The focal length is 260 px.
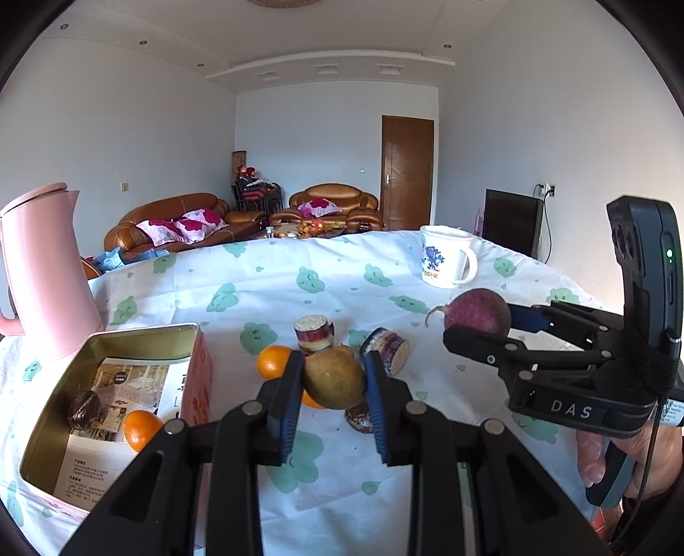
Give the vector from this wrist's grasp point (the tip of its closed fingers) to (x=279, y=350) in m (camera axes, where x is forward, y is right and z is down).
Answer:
(0.094, -0.048, 0.016)

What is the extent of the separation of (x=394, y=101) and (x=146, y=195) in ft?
12.894

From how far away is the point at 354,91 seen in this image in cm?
340.0

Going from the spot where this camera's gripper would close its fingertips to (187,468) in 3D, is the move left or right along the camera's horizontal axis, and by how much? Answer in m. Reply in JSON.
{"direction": "left", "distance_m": 0.041}

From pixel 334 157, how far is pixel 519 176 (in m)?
3.065

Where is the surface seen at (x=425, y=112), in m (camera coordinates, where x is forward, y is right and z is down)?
(3.406, 1.514, -2.997)

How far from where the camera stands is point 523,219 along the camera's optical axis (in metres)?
1.247

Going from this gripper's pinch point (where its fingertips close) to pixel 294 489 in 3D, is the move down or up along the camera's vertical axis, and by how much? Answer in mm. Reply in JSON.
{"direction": "down", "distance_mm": 92}

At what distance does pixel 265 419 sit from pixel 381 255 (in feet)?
1.464

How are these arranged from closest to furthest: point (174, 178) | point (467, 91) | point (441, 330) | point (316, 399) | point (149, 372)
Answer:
point (316, 399)
point (149, 372)
point (441, 330)
point (467, 91)
point (174, 178)

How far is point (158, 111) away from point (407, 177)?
151.23 inches

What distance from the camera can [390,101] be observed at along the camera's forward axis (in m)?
3.410

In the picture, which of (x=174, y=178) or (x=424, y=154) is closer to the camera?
(x=174, y=178)

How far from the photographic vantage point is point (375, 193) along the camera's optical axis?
13.322 ft

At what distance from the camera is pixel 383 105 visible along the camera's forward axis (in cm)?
345.0

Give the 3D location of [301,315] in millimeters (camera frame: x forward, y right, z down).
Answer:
(342, -44, 30)

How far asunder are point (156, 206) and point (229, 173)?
2.014 metres

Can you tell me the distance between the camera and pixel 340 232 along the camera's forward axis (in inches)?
91.08

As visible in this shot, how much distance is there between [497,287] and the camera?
0.412m

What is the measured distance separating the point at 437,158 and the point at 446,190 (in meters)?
0.749

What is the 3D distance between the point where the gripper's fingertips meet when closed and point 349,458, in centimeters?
8.6

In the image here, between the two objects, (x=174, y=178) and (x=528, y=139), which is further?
(x=174, y=178)

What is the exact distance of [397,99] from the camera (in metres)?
3.378

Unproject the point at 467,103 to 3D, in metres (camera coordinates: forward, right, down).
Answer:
(2.252, 1.619, -2.308)

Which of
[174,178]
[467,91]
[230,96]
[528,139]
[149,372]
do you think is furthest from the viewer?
[230,96]

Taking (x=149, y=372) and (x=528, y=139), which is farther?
(x=528, y=139)

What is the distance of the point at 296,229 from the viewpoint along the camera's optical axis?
7.408 ft
